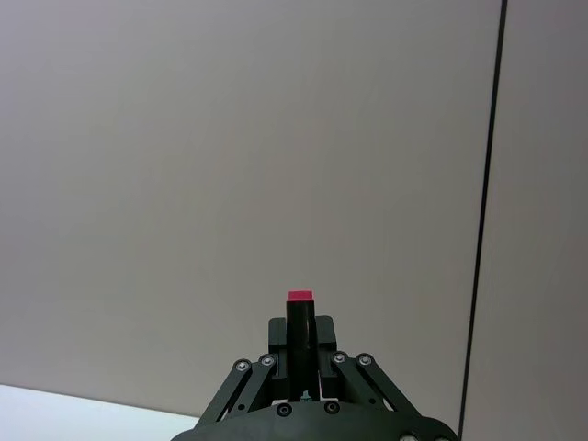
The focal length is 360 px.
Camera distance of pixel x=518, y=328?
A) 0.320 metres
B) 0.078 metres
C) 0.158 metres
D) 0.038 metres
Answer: A) 0.320 metres
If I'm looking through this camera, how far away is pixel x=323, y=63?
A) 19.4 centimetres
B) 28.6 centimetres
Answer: B) 28.6 centimetres
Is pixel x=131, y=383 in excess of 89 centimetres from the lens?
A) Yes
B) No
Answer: B) No
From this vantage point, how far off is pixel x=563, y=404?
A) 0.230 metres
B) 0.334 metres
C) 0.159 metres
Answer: B) 0.334 metres
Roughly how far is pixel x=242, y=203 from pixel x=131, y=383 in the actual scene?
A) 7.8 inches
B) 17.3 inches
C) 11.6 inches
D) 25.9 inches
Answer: C) 11.6 inches
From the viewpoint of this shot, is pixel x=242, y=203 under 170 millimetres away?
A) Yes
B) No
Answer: B) No
